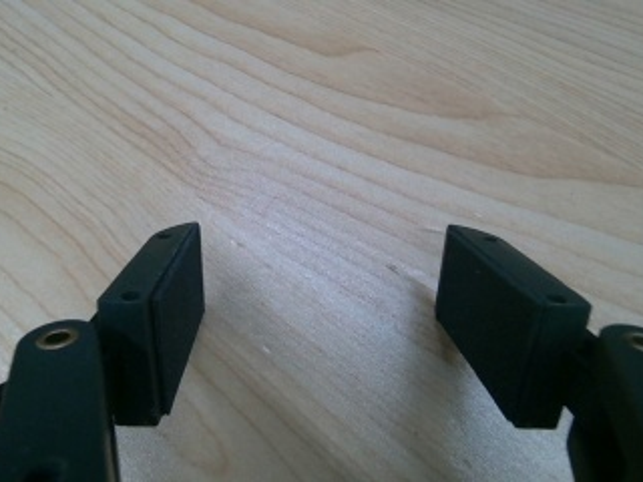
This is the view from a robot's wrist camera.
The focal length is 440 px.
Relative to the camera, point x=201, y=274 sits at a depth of 10.2 centimetres.
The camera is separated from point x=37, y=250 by 11.4 centimetres.
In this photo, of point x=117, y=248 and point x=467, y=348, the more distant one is point x=117, y=248.
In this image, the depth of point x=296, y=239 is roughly 11.9 centimetres.
